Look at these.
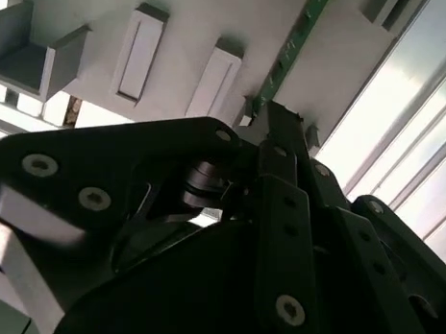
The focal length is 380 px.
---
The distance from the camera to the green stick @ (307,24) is 8 inches.
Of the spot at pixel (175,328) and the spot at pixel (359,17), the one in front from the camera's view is the spot at pixel (175,328).
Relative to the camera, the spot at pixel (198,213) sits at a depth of 4 inches.
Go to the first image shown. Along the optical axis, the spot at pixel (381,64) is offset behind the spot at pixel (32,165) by 6 inches.
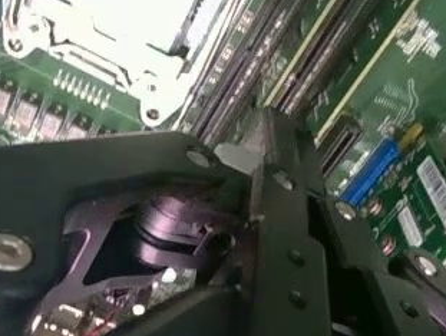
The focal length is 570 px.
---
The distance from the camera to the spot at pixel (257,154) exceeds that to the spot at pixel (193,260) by 1 inch.
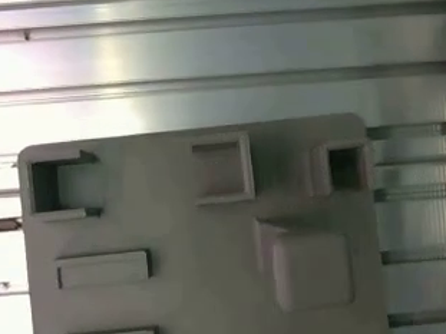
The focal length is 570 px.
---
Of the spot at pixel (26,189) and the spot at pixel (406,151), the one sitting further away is the spot at pixel (406,151).
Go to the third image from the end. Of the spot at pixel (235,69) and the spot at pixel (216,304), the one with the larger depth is the spot at pixel (235,69).
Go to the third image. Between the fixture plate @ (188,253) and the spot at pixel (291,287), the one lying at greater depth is the fixture plate @ (188,253).
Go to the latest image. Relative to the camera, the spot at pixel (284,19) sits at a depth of 14 inches.
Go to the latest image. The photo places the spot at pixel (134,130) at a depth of 14 inches.
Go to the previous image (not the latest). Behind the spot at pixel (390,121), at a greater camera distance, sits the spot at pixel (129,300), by 2 inches.
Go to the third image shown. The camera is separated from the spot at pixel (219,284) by 14 inches.
